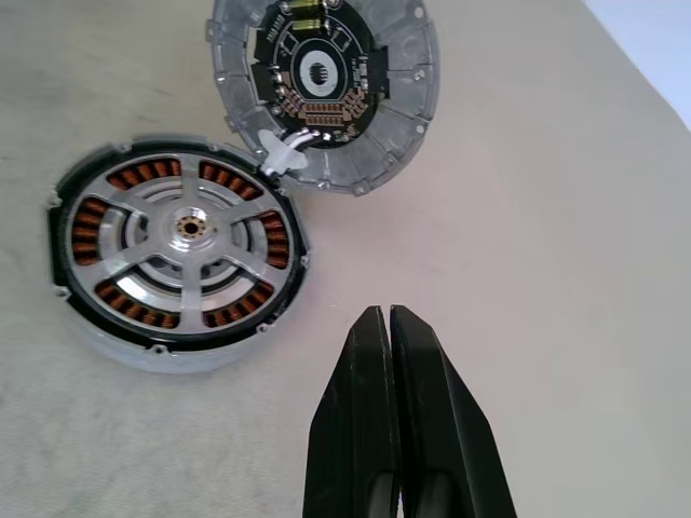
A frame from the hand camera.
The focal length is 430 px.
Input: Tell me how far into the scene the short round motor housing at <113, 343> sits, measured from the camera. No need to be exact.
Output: 13 centimeters
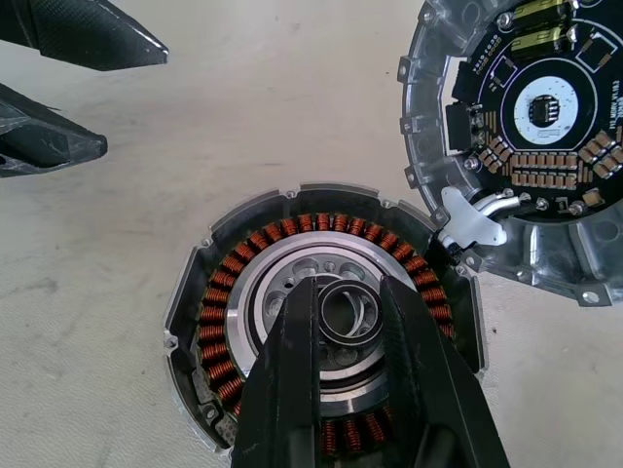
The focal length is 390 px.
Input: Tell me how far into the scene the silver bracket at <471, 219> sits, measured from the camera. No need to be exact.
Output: 10 centimeters
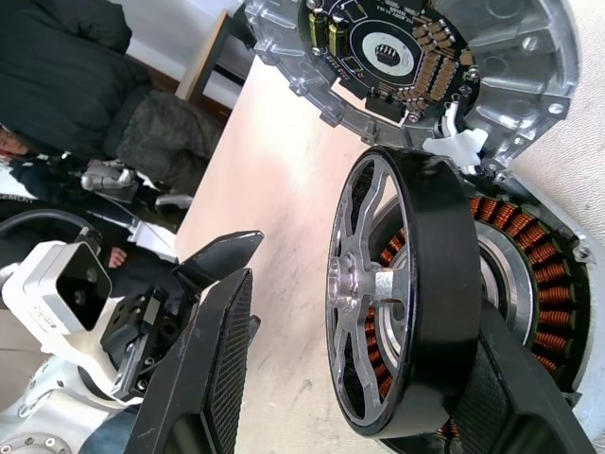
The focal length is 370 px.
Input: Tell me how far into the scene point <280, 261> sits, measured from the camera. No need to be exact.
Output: 31 centimeters
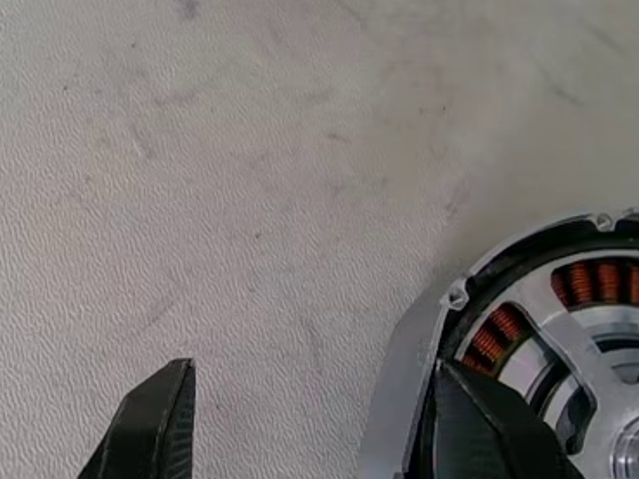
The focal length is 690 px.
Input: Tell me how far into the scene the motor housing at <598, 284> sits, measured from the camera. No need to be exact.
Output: 13 centimeters
